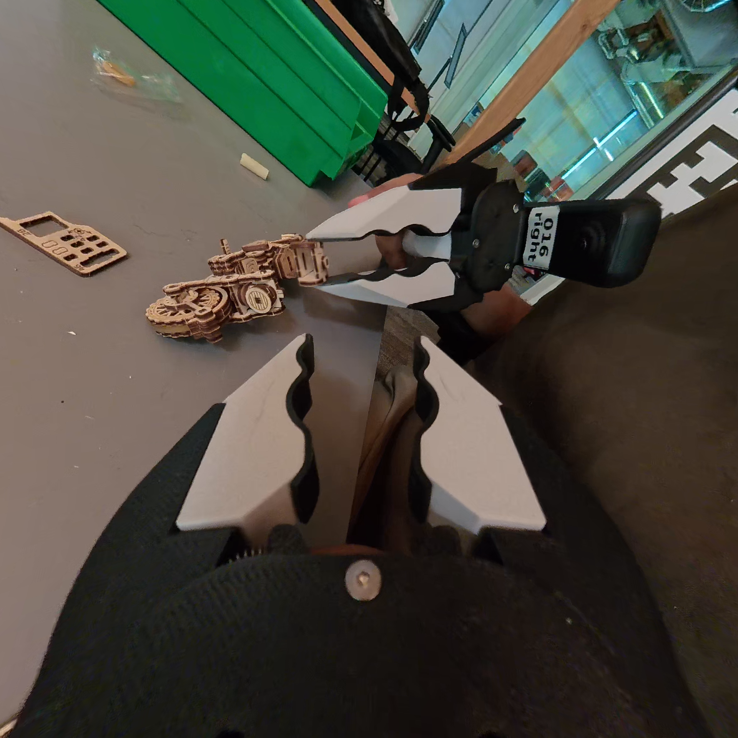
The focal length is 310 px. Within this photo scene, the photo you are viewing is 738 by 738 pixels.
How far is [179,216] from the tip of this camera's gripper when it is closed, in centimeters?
16.6

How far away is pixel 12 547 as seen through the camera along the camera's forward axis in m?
0.094

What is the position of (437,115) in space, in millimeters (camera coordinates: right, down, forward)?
(916, -3369, 4109)

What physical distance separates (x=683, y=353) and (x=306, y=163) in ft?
1.217

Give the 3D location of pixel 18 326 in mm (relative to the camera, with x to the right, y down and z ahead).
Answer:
(-140, -17, 123)

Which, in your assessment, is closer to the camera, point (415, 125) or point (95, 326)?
point (95, 326)

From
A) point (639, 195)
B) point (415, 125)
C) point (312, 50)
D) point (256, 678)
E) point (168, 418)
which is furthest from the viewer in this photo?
point (415, 125)

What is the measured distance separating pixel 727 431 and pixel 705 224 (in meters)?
0.171

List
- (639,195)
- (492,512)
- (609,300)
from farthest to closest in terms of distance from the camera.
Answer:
(639,195) → (609,300) → (492,512)

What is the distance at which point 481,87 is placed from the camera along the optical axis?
157.48 inches

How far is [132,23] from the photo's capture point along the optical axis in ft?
0.955

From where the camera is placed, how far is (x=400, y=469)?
0.228m

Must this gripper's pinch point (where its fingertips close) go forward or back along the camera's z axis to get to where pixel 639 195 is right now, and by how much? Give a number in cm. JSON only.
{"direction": "forward", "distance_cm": 42.2}

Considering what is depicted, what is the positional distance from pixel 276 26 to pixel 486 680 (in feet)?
1.375

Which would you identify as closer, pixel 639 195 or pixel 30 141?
pixel 30 141

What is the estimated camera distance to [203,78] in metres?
0.309

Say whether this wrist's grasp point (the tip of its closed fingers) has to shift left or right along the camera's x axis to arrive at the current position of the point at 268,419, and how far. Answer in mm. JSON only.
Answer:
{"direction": "left", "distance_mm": 28}

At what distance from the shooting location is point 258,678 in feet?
0.133

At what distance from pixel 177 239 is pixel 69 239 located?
0.055 metres

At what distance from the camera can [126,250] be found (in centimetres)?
17.1

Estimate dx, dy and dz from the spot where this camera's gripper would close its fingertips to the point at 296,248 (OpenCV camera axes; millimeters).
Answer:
(-41, -55, 25)

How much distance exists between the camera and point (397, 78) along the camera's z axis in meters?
1.190

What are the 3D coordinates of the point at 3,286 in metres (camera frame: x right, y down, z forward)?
(-0.150, -0.034, 0.127)

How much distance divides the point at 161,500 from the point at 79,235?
0.542ft

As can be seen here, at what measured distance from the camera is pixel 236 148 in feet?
0.996

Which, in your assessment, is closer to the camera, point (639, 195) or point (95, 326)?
point (95, 326)

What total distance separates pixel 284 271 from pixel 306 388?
0.375 feet
